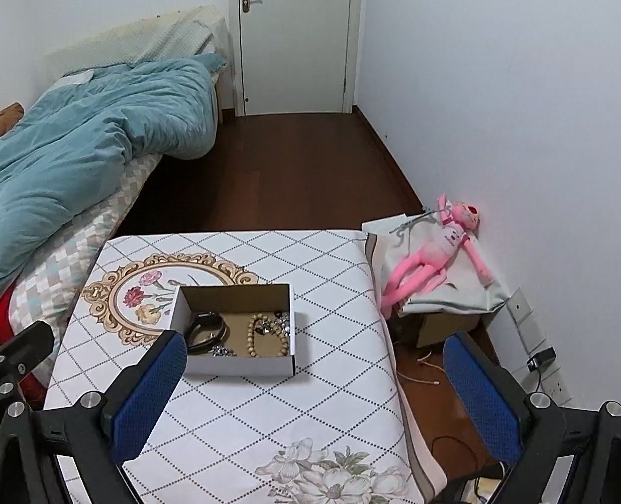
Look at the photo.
Tell me the distance from the viewpoint to the point at (231, 300).
Answer:
Roughly 1.5 feet
Give me the range from the camera to the point at (406, 23).
Answer:
Roughly 3.6 feet
What's the distance from my viewpoint to the point at (331, 126)?
Answer:
Roughly 6.9 feet
Check the photo: how much farther is the point at (403, 98) than the point at (406, 278)?
Answer:
Roughly 1.6 feet
